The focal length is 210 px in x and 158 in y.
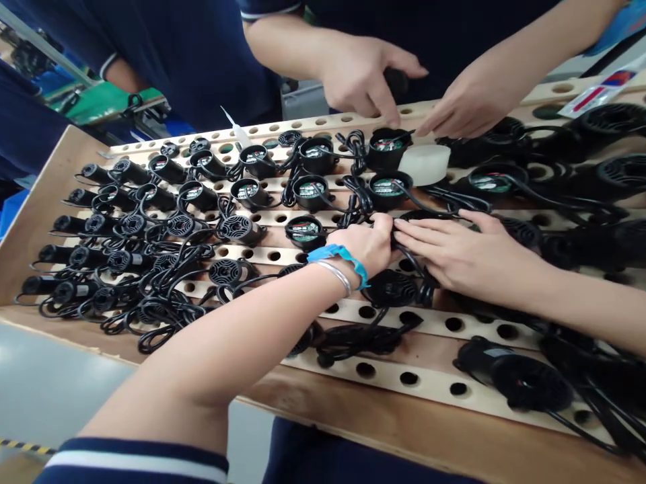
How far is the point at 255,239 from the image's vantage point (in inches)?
14.65

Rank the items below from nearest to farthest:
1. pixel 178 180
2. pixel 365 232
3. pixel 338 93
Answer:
pixel 365 232
pixel 338 93
pixel 178 180

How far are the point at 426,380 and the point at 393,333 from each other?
0.08 meters

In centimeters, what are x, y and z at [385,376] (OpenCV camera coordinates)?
(7.8, 23.9, 31.5)

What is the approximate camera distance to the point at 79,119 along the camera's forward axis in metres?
0.75

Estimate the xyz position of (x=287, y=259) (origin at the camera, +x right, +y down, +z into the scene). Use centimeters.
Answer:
(-6.4, 4.3, 37.9)

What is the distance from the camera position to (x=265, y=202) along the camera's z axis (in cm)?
39.6

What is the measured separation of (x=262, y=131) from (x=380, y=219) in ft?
1.36

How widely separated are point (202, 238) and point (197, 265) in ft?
0.24

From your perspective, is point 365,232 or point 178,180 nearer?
point 365,232

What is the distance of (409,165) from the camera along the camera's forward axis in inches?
14.24

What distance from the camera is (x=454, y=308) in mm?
345

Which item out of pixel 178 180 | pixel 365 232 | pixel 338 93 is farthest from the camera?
pixel 178 180

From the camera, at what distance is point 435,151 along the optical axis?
0.35 m

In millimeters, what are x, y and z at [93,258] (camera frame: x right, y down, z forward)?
(-520, 50, 372)

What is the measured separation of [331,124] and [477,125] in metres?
0.26

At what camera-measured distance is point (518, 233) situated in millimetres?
312

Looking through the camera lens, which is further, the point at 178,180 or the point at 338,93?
the point at 178,180

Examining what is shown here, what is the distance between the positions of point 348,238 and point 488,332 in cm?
24.1

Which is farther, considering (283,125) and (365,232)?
(283,125)

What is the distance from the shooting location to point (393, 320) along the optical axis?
33.8 centimetres

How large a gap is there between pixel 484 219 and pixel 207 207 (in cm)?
43.2

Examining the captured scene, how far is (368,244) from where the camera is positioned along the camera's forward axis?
0.27 meters
